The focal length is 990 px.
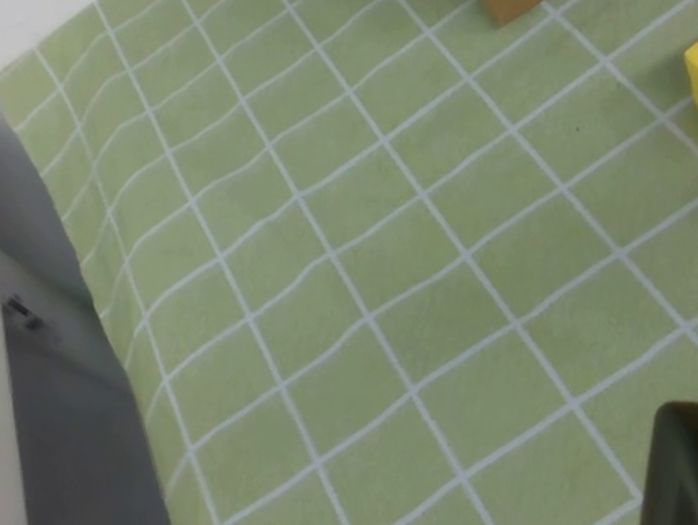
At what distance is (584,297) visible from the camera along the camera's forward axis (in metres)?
0.39

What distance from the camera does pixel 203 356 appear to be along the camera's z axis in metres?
0.46

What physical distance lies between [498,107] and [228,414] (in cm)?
18.4

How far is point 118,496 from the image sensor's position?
102.5 centimetres

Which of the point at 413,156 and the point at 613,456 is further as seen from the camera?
the point at 413,156

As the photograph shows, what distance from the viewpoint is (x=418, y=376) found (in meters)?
0.40

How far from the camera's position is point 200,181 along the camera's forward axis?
1.685 ft

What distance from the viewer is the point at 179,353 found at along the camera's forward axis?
0.47 m

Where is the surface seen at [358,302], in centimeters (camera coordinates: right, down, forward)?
(0.4, 1.8, 43.4)

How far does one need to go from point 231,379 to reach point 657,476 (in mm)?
344

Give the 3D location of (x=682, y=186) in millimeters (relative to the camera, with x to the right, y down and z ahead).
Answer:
(132, -30, 394)

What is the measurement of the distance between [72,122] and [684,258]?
0.38 metres

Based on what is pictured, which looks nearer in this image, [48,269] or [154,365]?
[154,365]

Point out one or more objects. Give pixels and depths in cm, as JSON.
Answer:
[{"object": "counter", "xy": [359, 310], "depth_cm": 43.1}]

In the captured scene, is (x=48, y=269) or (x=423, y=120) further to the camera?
(x=48, y=269)

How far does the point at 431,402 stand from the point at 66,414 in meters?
0.57

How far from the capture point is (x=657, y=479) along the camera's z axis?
0.11 m

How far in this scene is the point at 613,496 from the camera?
13.76 inches
